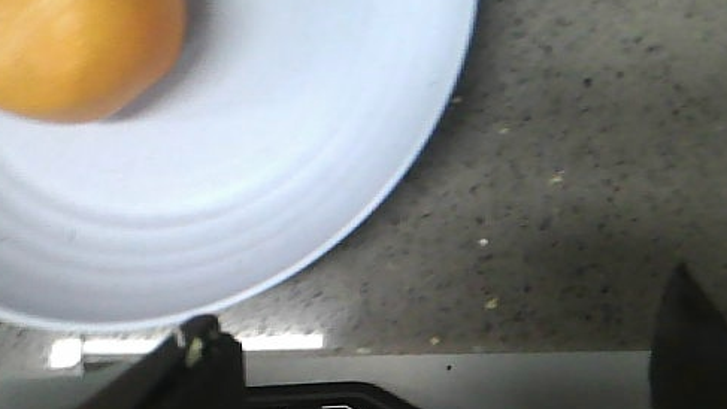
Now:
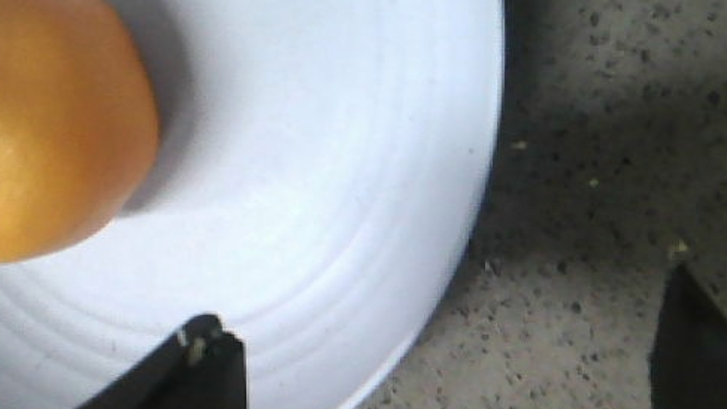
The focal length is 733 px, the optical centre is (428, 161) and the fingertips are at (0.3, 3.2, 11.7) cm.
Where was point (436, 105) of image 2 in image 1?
[407, 56]
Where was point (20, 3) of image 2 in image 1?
out of view
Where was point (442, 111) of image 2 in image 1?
[411, 60]
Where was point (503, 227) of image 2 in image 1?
[435, 159]
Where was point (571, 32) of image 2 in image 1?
[501, 27]
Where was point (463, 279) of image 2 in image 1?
[398, 196]
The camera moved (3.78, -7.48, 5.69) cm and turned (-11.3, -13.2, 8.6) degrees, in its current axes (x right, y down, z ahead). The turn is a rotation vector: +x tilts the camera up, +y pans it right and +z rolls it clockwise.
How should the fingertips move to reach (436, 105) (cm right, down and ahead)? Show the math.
Match in image 1: (407, 56)
Lens distortion: small
Corrected for the turn = (407, 56) rotated by (11.3, 13.2, -8.6) degrees = (553, -110)
Disparity in y = -110 - 105 = -215 px
Pixels from centre = -110 - 161 = -271 px
Depth = (focal length * move down - pixels from centre * move ahead) / disparity = (733 * (-7.48) - (-271) * 5.69) / (-215) = (-5482.84 - (-1541.99)) / (-215) = -3940.85 / (-215) = 18.3 cm
Right of the camera = (x - centre x) * depth / focal length = (436 - 428) * 18.3 / 733 = 0.2 cm
Down from the camera = (y - centre y) * depth / focal length = (105 - 161) * 18.3 / 733 = -1.4 cm
From the fingertips = (right, down, depth) - fingertips = (0.2, -1.4, 18.3) - (0.3, 3.2, 11.7) = (-0.1, -4.6, 6.6) cm
Would closing now pinch that exact spot? no
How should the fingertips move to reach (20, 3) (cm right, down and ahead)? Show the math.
Match in image 1: out of view, so can't triangulate
Estimated depth: about 17.3 cm
Right of the camera = (x - centre x) * depth / focal length = (20 - 428) * 17.3 / 733 = -9.6 cm
Down from the camera = (y - centre y) * depth / focal length = (3 - 161) * 17.3 / 733 = -3.7 cm
From the fingertips = (right, down, depth) - fingertips = (-9.6, -3.7, 17.3) - (0.3, 3.2, 11.7) = (-9.9, -6.9, 5.6) cm
Would closing now pinch that exact spot? no
